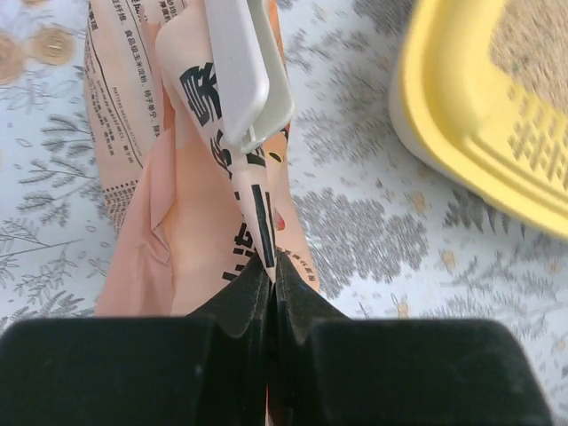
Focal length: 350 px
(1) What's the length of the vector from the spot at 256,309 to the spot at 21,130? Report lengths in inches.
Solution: 10.1 in.
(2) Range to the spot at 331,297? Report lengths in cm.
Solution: 29.0 cm.
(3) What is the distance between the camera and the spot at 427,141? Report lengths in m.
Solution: 0.209 m.
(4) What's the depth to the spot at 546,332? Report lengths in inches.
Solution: 12.8 in.
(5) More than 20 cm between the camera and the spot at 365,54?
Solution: Yes.
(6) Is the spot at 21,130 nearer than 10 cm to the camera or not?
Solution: No.
